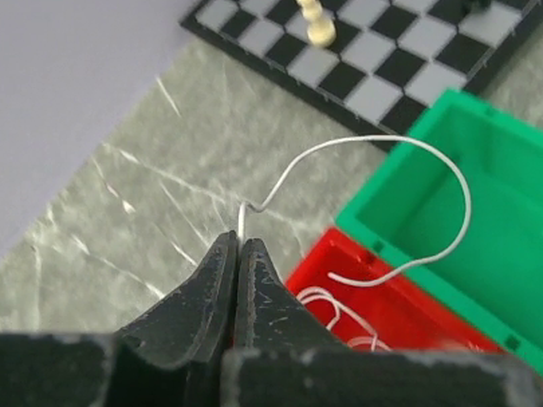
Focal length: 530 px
Do you think pixel (x=20, y=91) or the red bin at (x=413, y=323) is closer to the camera? Reply in plain English.

The nearer to the camera, of pixel (x=20, y=91) and the red bin at (x=413, y=323), is the red bin at (x=413, y=323).

If you measured from the camera, would pixel (x=258, y=86) or pixel (x=317, y=182) be closer? Reply in plain English.

From the camera's viewpoint, the closer of pixel (x=258, y=86) and pixel (x=317, y=182) is pixel (x=317, y=182).

Find the distance between pixel (x=488, y=208) and the camera. Reply in plain English.

Judging by eye, pixel (x=488, y=208) is 382 mm from the camera.

So how far away from us is pixel (x=130, y=253) in this picture? Reply in plain English.

The picture puts pixel (x=130, y=253) at a depth of 484 mm.

distance camera pixel (x=266, y=93)
Reply in plain English.

In this image, the depth of pixel (x=266, y=93) is roughly 505 mm.

depth of pixel (x=113, y=82)
Reply in plain English.

The picture puts pixel (x=113, y=82) at a depth of 538 mm.

